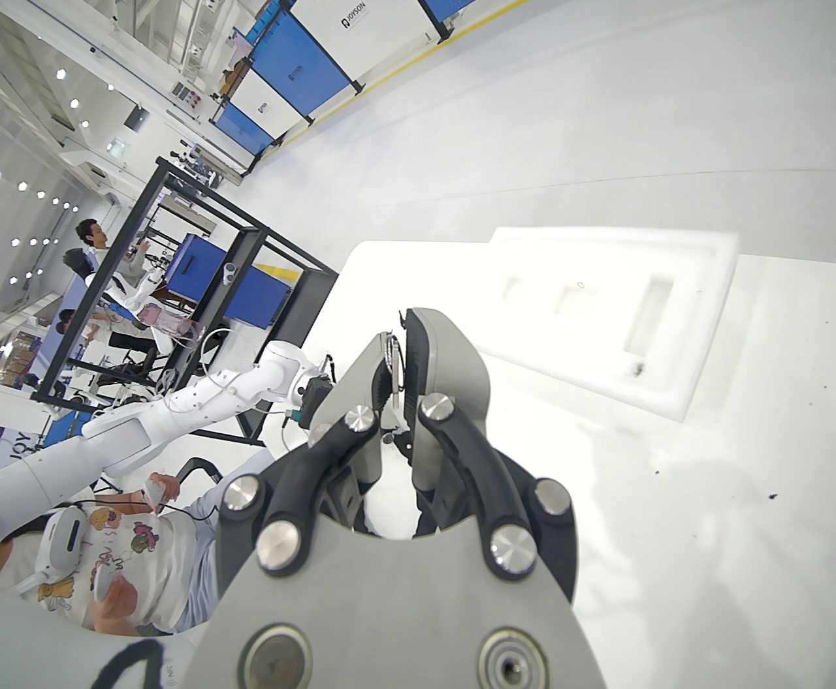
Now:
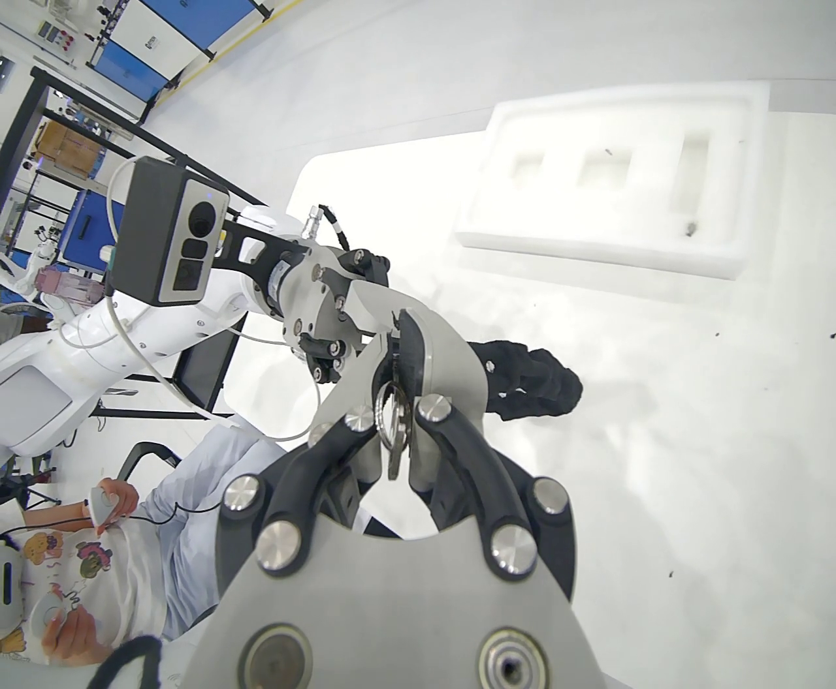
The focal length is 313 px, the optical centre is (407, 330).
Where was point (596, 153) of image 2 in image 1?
[572, 284]
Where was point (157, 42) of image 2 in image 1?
[267, 107]
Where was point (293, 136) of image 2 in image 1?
[366, 198]
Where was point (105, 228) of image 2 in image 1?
[203, 267]
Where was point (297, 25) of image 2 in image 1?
[382, 100]
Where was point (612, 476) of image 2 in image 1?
hidden
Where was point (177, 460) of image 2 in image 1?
[220, 477]
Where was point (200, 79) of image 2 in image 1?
[299, 141]
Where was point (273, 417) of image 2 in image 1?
hidden
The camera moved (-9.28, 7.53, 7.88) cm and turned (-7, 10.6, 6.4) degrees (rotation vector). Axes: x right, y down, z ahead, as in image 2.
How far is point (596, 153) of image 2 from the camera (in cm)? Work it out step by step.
Same point in image 1: (572, 284)
Lens distortion: too large to triangulate
Depth ≈ 35.0 cm
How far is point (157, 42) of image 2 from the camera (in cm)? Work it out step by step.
Same point in image 1: (267, 107)
Lens distortion: too large to triangulate
Depth ≈ 335.2 cm
